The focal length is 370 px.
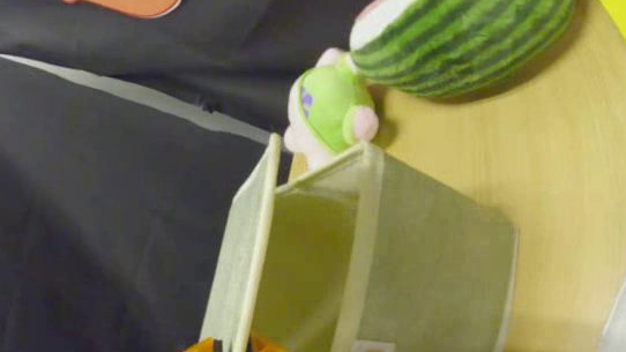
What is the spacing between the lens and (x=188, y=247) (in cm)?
98.6

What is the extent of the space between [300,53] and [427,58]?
47.7cm

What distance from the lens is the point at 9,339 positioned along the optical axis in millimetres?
680

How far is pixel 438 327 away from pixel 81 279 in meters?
0.998

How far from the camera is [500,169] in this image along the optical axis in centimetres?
33.2

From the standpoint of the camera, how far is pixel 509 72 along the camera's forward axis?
0.312 meters

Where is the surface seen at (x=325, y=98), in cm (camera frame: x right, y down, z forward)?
(1.9, -11.6, 48.2)

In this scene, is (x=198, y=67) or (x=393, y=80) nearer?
(x=393, y=80)

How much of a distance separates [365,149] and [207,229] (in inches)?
34.19

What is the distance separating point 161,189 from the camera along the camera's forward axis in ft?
3.146

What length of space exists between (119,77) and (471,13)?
0.971m

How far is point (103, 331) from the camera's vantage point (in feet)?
2.804

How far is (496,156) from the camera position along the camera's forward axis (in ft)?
1.120

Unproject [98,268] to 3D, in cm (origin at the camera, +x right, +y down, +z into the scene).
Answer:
(-59.0, 30.4, 89.1)

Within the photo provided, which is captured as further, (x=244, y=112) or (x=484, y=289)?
(x=244, y=112)

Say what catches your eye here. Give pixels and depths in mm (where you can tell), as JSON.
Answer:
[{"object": "watermelon-shaped plush", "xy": [467, 7], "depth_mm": 261}, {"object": "storage box", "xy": [409, 272], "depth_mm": 199}, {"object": "wooden table", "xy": [582, 145]}, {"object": "small green plush toy", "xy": [330, 107], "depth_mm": 482}]

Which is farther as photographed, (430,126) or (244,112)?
(244,112)

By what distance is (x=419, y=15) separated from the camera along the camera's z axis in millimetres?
290
